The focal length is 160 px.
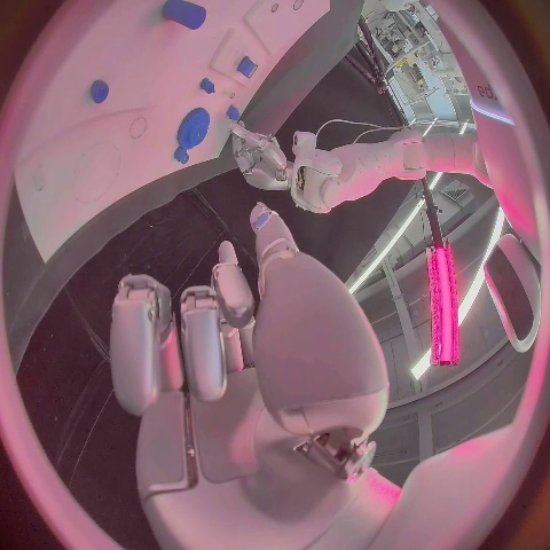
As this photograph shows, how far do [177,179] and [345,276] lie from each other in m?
1.388

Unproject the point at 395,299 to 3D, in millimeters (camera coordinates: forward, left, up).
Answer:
(1966, -2010, -319)

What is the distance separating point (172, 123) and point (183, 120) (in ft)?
0.065

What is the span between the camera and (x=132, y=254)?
0.512 m

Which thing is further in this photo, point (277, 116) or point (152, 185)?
point (277, 116)

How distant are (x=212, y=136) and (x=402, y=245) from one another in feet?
12.499

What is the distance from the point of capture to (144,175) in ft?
0.562

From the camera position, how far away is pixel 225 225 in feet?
2.773

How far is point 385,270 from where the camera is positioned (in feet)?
7.877

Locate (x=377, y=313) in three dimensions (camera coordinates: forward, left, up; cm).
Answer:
(247.8, -204.5, -58.9)

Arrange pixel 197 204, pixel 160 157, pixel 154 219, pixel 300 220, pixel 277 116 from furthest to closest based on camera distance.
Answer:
pixel 300 220, pixel 197 204, pixel 154 219, pixel 277 116, pixel 160 157

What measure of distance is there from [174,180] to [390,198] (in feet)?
5.143

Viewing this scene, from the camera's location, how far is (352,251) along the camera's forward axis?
48.84 inches

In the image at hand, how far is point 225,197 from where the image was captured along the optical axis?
0.827 m

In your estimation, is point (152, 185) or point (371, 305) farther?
point (371, 305)

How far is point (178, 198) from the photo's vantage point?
2.138ft

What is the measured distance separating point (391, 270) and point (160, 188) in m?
3.190

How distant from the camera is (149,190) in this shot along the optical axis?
0.207m

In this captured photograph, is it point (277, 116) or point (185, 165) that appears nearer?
point (185, 165)

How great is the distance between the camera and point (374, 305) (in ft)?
8.514

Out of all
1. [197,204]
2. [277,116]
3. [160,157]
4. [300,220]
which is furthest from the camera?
[300,220]

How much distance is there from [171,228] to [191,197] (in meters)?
0.172

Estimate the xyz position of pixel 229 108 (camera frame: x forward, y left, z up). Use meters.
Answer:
(0.227, 0.078, 0.259)
